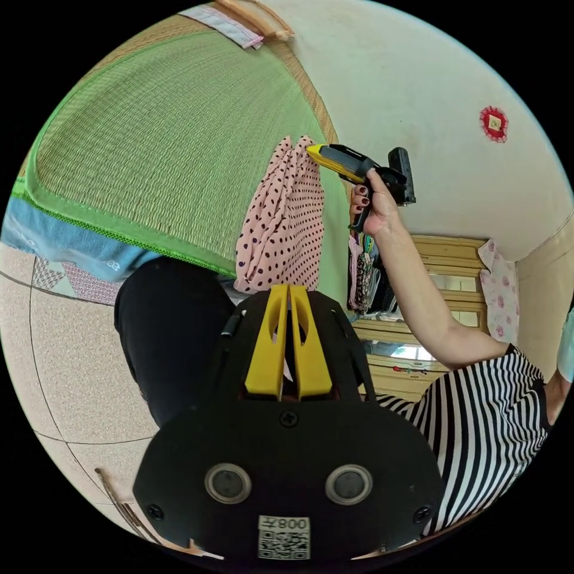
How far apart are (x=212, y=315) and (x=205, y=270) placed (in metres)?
0.058

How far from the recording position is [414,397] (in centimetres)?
133.8

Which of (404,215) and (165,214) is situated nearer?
(165,214)

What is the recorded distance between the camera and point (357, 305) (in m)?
1.023

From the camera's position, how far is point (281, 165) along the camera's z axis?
0.263 m

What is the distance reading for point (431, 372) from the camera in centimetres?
130.5

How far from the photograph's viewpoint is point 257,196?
9.57 inches

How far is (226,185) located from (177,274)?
0.141 m

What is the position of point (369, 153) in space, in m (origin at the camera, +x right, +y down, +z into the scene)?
(0.539, -0.945, 0.826)

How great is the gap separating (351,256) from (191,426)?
1112 mm

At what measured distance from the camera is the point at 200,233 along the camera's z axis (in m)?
0.173

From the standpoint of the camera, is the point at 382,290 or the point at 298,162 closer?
the point at 298,162

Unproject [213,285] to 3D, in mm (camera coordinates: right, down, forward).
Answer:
(-95, -10, 199)

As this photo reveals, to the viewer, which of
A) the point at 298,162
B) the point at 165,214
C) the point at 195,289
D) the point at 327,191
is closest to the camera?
the point at 165,214

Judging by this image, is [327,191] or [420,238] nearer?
[327,191]

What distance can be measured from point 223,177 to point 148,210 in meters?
0.120

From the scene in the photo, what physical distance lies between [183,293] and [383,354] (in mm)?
1967

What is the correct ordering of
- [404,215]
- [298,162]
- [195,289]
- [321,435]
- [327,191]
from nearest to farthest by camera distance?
[321,435] < [195,289] < [298,162] < [327,191] < [404,215]

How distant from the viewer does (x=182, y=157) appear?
0.133m

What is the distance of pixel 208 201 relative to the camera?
7.01 inches

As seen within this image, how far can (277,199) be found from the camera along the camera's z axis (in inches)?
9.98

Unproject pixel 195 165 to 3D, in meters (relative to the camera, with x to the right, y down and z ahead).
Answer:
(-0.116, -0.157, 0.152)

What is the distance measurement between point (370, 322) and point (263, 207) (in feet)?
5.985
